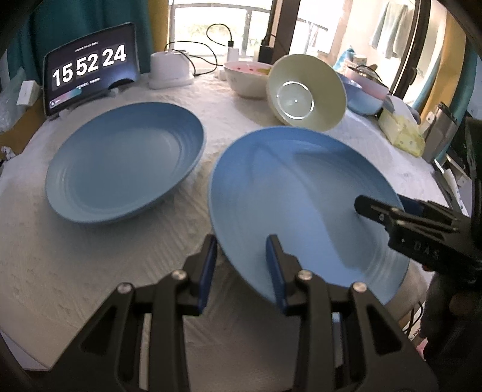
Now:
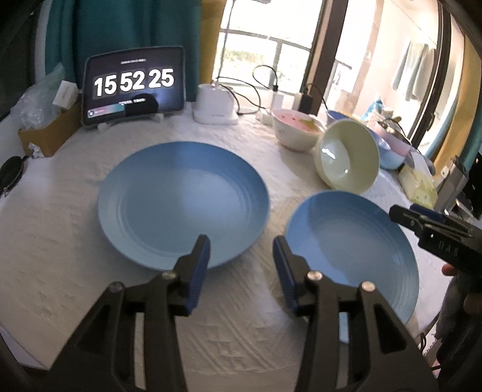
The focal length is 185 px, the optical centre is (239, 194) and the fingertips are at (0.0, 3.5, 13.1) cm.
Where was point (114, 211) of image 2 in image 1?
[60, 182]
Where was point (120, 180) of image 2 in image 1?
[67, 153]
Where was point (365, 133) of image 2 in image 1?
[325, 68]
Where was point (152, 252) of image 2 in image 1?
[97, 213]
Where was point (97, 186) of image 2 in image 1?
[48, 165]
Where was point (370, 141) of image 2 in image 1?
[333, 77]
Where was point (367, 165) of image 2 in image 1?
[332, 103]
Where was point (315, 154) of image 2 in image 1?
[267, 94]
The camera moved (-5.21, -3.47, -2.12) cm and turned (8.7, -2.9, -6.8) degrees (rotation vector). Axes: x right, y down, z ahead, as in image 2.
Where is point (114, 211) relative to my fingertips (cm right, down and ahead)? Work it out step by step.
Same point in image 1: (60, 182)
Lens distortion: too large to triangulate
Depth ≈ 16.4 cm
Right of the camera ≈ -13.3 cm
Down from the camera ≈ 1.8 cm
From the fingertips = (right, down, depth) - fingertips = (-13.3, 1.8, 16.4) - (0.0, 3.5, 13.1) = (-13.3, -1.7, 3.3) cm
Is that point where the fingertips would close? no
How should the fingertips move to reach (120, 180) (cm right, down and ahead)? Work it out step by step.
Same point in image 1: (67, 153)
Lens distortion: too large to triangulate
Depth ≈ 19.0 cm
Right of the camera ≈ -14.5 cm
Down from the camera ≈ -1.7 cm
From the fingertips = (right, down, depth) - fingertips = (-14.5, -1.7, 19.0) - (0.0, 3.5, 13.1) = (-14.5, -5.2, 5.9) cm
Is that point where the fingertips would close? no
